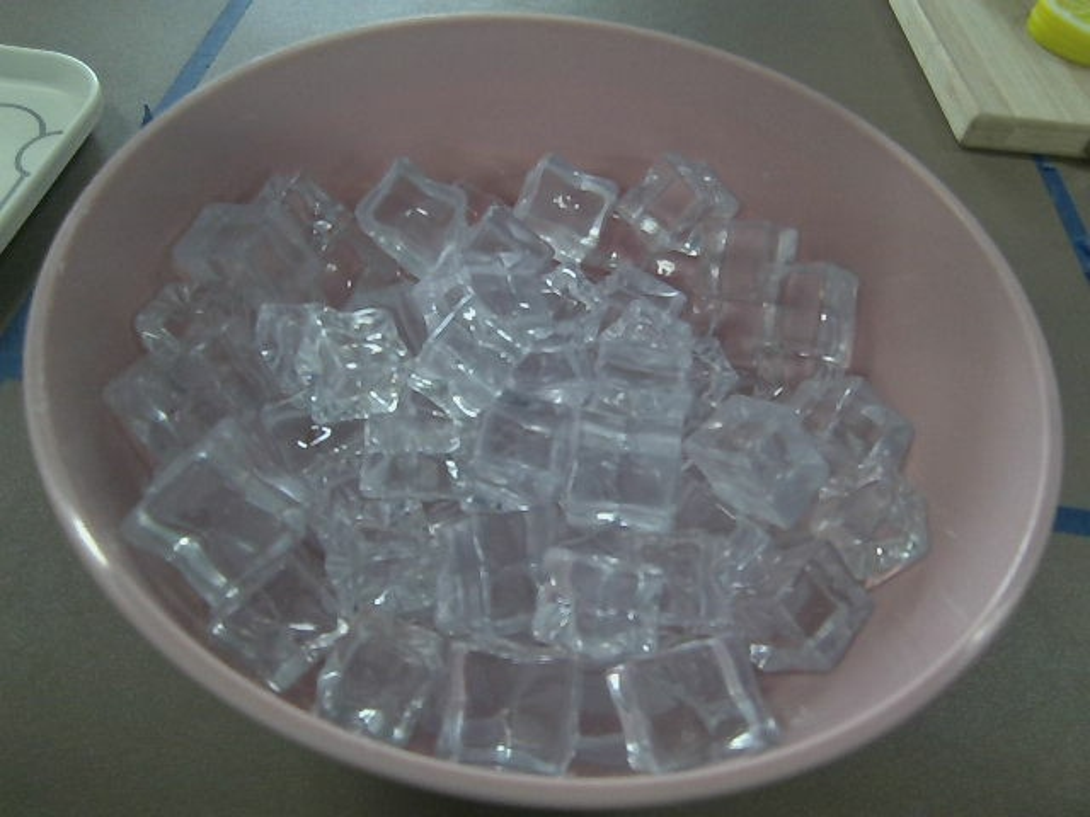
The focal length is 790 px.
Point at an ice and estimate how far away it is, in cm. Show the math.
Location: (690, 707)
Edge pixels: (622, 723), (757, 687)
Apparent span = √((757 - 622)² + (723 - 687)²) = 140 px
True span ≈ 2.7 cm
Distance = focal length · true span / apparent span = 790 · 2.7 / 140 = 15.2 cm
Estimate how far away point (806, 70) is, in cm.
40.4
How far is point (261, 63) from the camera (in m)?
0.193
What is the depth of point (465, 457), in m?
0.178
